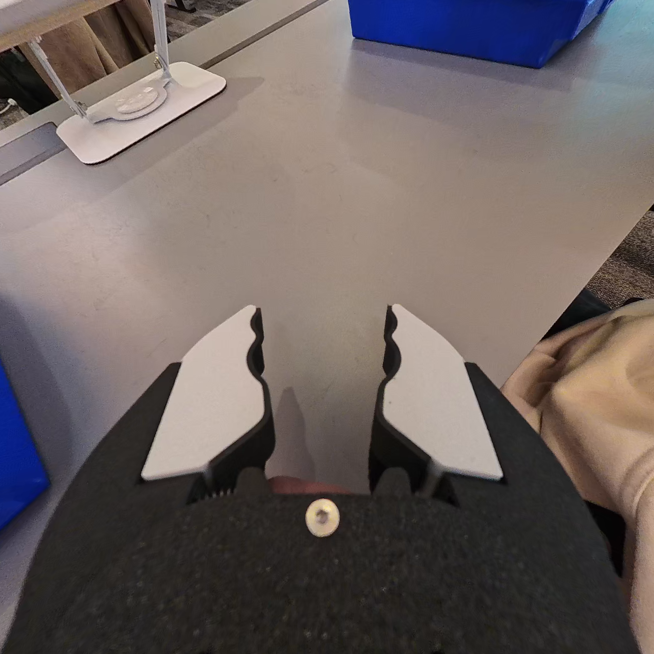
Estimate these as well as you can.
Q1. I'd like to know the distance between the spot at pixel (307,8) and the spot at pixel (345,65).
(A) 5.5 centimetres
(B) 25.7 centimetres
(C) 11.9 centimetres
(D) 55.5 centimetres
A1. (B) 25.7 centimetres

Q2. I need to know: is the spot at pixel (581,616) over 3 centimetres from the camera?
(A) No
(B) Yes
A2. (B) Yes

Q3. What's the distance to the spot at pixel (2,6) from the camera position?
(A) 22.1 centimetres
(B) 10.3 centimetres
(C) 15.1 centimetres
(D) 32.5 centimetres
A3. (A) 22.1 centimetres

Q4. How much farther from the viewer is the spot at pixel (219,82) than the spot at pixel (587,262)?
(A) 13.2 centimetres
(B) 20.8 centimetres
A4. (B) 20.8 centimetres

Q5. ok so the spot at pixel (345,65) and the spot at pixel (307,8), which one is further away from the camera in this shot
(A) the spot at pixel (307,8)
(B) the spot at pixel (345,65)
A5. (A) the spot at pixel (307,8)

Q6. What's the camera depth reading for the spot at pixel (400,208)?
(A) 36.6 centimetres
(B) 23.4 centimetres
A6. (B) 23.4 centimetres

